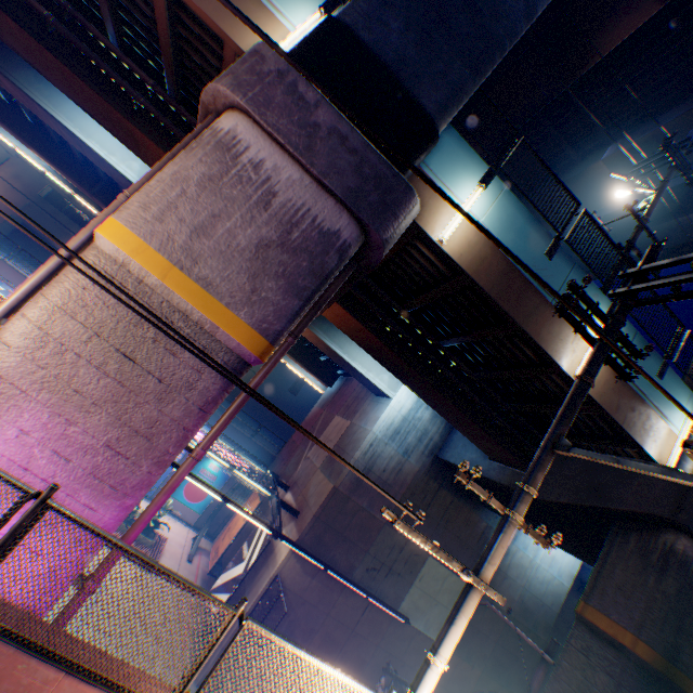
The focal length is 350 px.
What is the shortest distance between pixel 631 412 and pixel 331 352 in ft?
37.4

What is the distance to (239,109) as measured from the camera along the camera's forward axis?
19.7 feet

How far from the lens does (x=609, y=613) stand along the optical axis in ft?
28.6

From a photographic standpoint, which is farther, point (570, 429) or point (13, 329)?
point (570, 429)

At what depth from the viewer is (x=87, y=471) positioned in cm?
502

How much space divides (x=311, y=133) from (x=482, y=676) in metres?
24.6

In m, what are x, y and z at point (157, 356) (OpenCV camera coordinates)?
(-2.94, 0.16, 5.40)

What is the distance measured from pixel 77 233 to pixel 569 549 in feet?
175

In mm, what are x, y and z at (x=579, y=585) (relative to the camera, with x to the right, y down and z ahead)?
(15089, 15439, 22406)

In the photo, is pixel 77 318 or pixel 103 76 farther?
pixel 103 76

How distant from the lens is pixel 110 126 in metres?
10.4

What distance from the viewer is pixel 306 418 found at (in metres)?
27.2

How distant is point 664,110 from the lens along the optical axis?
643 inches

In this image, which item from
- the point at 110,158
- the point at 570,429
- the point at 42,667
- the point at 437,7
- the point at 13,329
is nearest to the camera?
the point at 42,667

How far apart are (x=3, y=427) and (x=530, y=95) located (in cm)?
2388

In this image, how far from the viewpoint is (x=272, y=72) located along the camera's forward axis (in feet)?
20.0

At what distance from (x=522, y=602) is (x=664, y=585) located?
12864 mm

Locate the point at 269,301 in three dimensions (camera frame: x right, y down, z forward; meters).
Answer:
(-1.32, -0.77, 5.92)

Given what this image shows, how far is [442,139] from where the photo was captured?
8102 millimetres

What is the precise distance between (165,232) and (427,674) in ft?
22.7

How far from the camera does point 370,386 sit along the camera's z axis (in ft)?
58.0

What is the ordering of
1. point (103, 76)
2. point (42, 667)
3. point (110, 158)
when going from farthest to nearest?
point (110, 158) → point (103, 76) → point (42, 667)

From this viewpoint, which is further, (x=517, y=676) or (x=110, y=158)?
(x=517, y=676)
